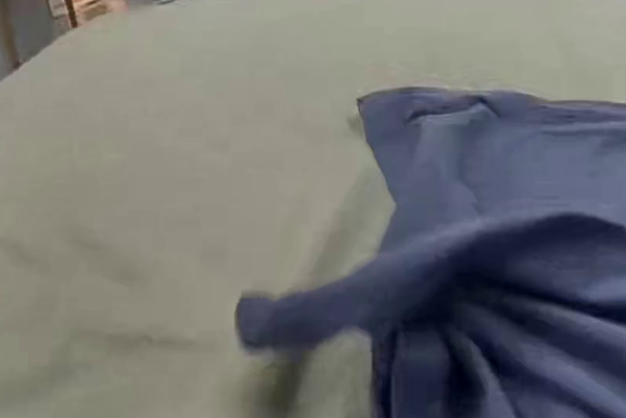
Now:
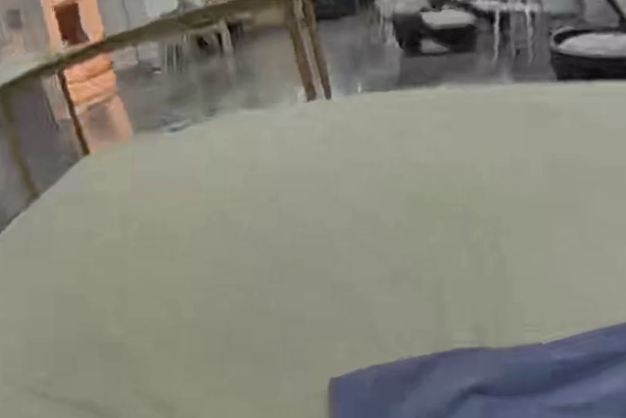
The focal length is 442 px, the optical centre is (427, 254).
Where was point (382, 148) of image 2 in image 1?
[387, 16]
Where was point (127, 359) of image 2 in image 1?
[67, 195]
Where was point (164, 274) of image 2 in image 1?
[127, 116]
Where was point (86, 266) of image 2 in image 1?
[50, 115]
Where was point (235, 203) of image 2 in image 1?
[218, 54]
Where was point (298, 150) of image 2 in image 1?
[295, 14]
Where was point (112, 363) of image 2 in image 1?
[50, 200]
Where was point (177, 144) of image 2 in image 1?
[169, 12]
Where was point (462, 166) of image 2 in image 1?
[473, 37]
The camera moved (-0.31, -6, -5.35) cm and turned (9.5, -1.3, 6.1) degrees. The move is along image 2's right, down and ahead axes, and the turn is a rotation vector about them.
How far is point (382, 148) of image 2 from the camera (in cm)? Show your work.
In image 1: (387, 16)
Lens distortion: too large to triangulate
Depth ≈ 61.9 cm
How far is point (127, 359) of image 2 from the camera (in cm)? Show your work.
In image 1: (67, 195)
Lens distortion: too large to triangulate
Depth ≈ 30.6 cm
